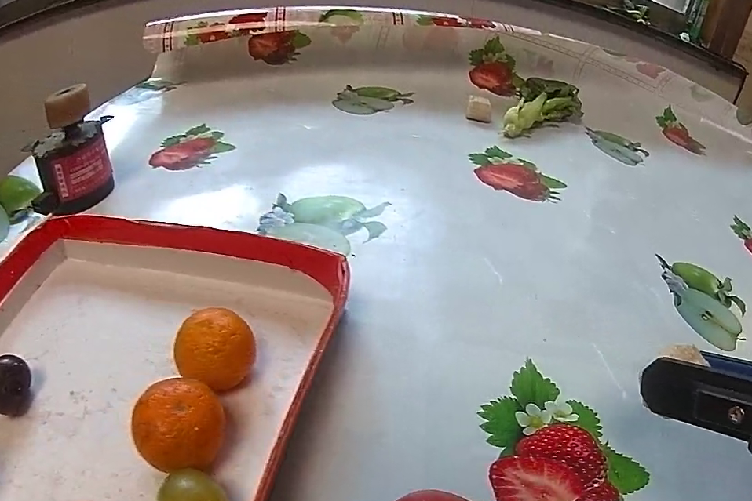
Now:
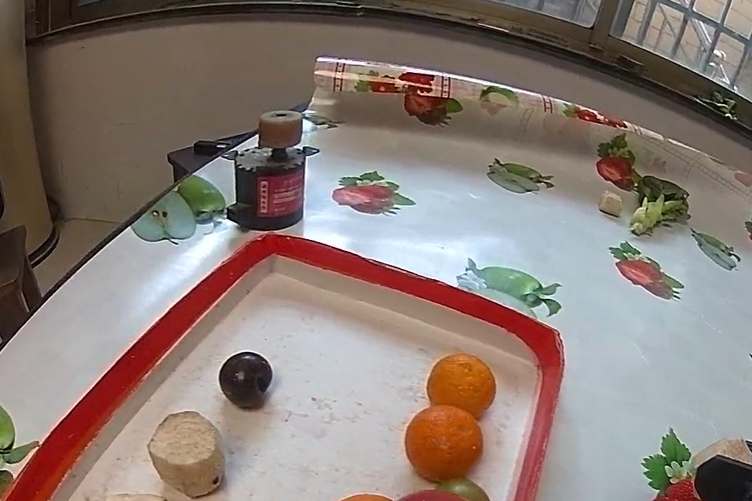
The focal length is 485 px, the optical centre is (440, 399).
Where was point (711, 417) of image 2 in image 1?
[595, 337]
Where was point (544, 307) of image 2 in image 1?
[363, 232]
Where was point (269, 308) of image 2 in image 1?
[52, 299]
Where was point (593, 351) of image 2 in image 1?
[423, 274]
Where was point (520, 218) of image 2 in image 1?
[359, 139]
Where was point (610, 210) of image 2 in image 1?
[478, 116]
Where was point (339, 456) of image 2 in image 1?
[86, 456]
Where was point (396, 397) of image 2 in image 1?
[154, 375]
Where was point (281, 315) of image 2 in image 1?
[60, 304]
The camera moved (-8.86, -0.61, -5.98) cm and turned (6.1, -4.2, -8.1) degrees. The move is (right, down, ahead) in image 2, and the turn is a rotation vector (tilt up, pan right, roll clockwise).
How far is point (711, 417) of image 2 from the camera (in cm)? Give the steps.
Same point in image 1: (595, 337)
Lens distortion: too large to triangulate
Depth ≈ 30.7 cm
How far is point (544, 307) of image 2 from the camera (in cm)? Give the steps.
Same point in image 1: (363, 232)
Lens distortion: too large to triangulate
Depth ≈ 34.7 cm
